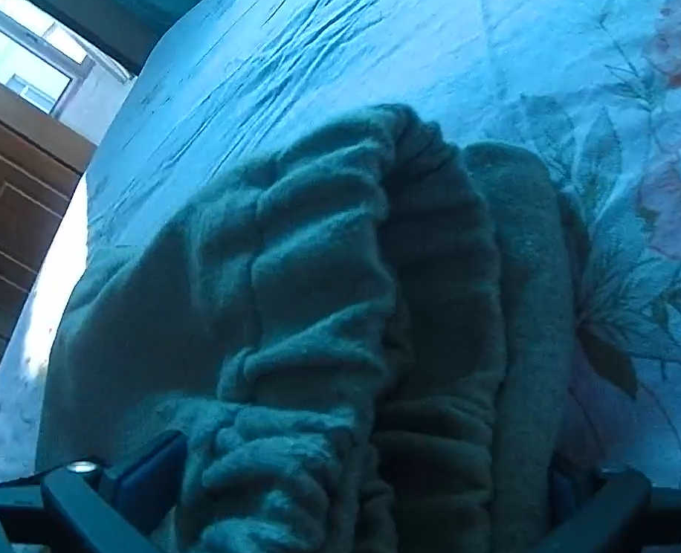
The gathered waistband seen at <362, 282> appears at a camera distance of 0.119 meters.
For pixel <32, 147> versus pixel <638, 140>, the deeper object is pixel <32, 147>.
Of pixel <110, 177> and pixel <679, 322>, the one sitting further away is pixel <110, 177>.
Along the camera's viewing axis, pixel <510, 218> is 0.137 meters out.
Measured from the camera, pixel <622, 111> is 0.162 meters away.
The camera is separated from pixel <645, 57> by 0.164 meters.
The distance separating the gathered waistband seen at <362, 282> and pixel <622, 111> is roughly 0.114 meters.
